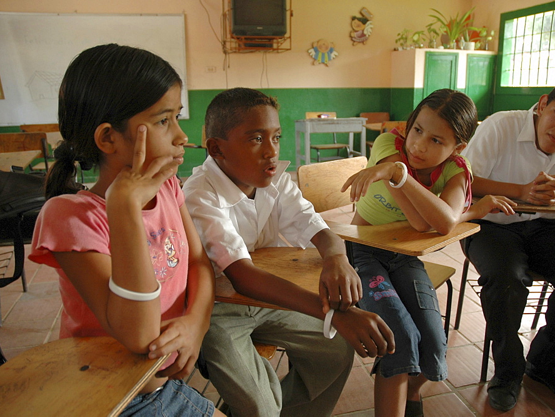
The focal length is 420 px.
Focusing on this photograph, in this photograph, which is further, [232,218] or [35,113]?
[35,113]

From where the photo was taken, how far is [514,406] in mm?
1569

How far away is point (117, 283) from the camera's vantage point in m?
0.74

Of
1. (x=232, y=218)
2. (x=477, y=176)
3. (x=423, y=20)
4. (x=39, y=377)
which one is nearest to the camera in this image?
(x=39, y=377)

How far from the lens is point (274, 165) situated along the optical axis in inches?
50.4

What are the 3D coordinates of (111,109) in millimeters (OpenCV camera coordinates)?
(-329, -197, 853)

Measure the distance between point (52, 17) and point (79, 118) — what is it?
6152 millimetres

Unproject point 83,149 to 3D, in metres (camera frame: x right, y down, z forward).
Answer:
(-0.41, -0.12, 0.91)

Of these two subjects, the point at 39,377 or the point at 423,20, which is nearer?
the point at 39,377

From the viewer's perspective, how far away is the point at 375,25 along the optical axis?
6.92 m

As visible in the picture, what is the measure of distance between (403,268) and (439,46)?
678 centimetres

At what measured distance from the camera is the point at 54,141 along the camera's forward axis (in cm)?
511

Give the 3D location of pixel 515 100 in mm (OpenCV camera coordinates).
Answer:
(3688, -1672, 6462)

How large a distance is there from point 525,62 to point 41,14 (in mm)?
6943

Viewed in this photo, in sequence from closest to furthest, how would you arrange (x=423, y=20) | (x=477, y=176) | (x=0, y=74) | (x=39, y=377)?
(x=39, y=377) → (x=477, y=176) → (x=0, y=74) → (x=423, y=20)

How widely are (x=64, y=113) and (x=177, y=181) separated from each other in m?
0.31

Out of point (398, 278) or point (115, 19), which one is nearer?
point (398, 278)

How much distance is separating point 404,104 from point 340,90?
107 cm

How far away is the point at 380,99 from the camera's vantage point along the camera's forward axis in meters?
7.27

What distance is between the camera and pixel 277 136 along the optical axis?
52.2 inches

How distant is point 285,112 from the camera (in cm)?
692

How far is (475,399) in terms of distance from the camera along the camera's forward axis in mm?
1608

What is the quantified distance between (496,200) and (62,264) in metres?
1.38
